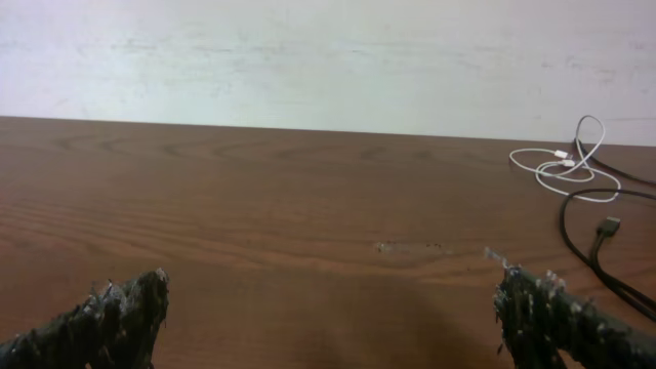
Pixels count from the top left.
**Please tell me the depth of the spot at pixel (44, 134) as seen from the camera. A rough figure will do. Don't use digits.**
twenty-four inches

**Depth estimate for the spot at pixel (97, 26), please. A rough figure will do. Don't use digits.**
twenty-two inches

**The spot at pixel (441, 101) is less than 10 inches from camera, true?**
no

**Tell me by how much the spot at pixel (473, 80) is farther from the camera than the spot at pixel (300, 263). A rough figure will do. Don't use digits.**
nine inches

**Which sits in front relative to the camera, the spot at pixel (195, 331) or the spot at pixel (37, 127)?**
the spot at pixel (195, 331)

